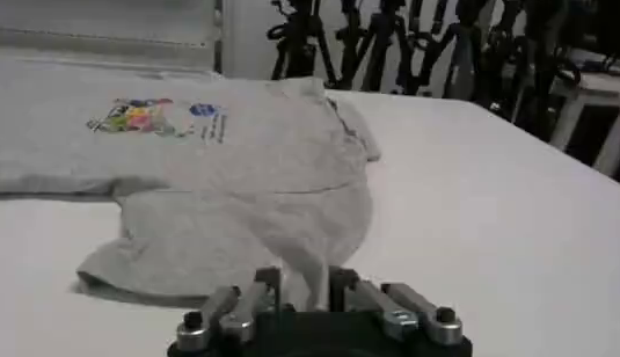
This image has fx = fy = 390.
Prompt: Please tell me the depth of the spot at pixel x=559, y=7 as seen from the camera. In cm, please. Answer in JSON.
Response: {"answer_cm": 124.5}

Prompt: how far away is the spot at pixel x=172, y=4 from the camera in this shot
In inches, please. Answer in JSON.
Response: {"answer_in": 45.4}

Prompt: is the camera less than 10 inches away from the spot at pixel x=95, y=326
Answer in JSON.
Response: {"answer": true}

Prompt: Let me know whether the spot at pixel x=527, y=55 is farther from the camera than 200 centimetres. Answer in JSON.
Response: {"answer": false}

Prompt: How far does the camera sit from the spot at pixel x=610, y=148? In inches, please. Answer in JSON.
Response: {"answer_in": 44.7}

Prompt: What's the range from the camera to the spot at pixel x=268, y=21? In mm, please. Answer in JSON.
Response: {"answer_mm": 1490}

